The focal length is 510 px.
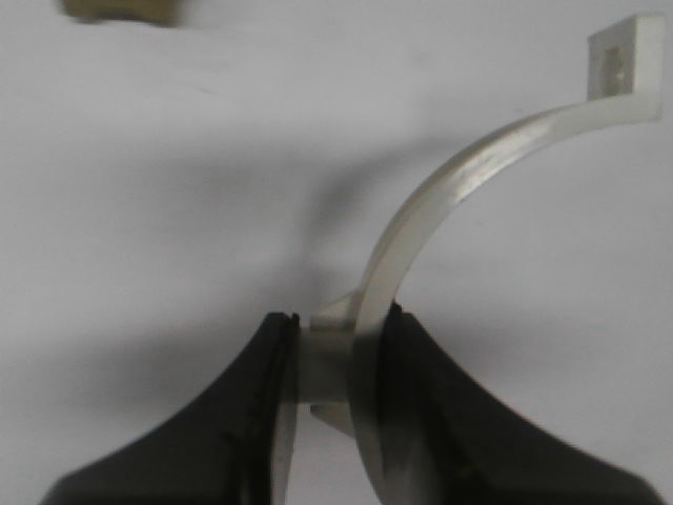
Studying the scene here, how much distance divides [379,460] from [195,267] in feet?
0.31

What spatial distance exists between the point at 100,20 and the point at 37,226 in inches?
2.81

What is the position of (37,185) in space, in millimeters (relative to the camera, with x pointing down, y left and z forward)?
(-14, 98, 170)

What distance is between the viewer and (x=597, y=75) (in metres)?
0.12

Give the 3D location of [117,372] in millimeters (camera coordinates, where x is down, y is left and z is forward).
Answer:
(49, 75, 177)

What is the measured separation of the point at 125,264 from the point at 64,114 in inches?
2.10

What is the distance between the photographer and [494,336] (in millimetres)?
206

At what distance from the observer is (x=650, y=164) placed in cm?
22.1

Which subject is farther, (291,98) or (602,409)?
(602,409)

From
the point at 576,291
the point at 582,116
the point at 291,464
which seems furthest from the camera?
the point at 576,291

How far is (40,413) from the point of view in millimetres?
172

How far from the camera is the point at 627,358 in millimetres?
223

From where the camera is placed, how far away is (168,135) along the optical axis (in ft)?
0.59

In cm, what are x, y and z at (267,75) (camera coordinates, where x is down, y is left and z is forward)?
(-5.5, 2.5, 18.6)

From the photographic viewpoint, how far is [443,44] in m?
0.20

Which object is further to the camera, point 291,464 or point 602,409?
point 602,409

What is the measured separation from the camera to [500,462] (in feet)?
0.21

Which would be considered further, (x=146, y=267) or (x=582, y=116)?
(x=146, y=267)

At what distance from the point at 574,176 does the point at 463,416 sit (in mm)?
167

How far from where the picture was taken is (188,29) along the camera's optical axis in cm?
18.0

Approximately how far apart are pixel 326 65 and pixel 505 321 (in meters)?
0.12

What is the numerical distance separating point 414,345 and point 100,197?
12.4cm

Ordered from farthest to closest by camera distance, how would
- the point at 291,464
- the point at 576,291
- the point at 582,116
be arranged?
the point at 576,291 > the point at 291,464 > the point at 582,116
